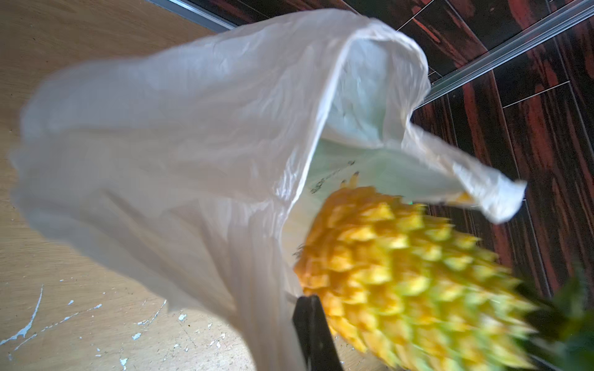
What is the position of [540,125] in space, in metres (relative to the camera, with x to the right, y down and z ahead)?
(0.541, -0.135, 0.478)

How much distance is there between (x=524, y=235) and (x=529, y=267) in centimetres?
6.8

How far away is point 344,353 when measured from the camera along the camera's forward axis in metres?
0.43

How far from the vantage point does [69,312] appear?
0.24 meters

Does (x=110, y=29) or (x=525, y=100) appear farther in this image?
(x=525, y=100)

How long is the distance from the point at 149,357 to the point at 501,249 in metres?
0.74

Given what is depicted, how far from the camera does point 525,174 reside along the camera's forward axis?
493 mm

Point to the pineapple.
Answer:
(401, 272)

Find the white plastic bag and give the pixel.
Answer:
(192, 129)

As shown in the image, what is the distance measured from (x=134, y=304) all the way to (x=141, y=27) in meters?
0.39

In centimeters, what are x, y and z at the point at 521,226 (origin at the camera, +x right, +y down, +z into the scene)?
(51.5, 8.5, 49.3)

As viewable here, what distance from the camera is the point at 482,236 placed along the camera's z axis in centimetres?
55.2

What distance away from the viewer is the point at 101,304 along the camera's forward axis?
25.1 cm

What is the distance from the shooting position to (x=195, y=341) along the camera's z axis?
29.7 cm

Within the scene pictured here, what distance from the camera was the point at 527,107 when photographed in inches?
19.54

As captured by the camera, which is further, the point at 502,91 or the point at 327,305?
the point at 502,91

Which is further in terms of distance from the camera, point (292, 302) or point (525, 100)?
point (525, 100)

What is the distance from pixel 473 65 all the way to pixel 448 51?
0.10 meters

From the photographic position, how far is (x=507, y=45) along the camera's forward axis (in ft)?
1.68
